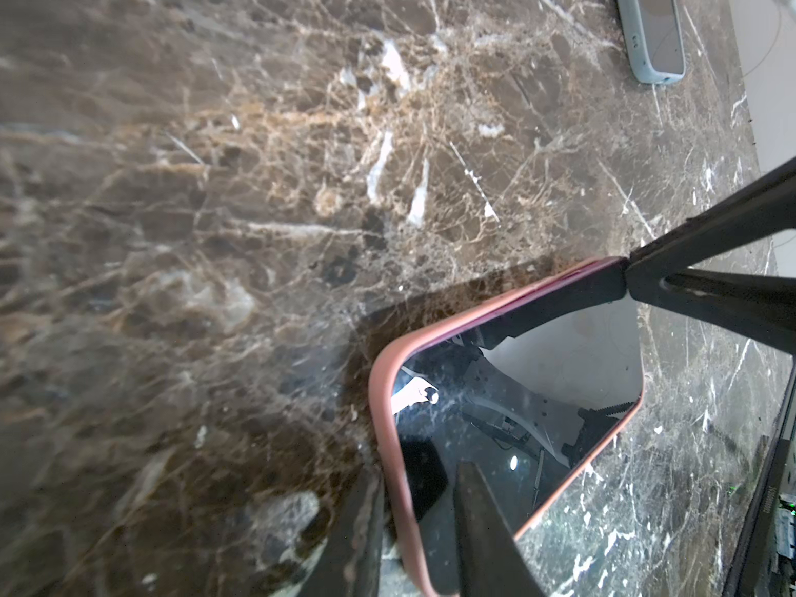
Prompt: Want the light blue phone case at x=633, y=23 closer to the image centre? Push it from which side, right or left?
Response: right

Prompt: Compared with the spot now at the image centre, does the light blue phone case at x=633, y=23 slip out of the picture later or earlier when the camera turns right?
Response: later

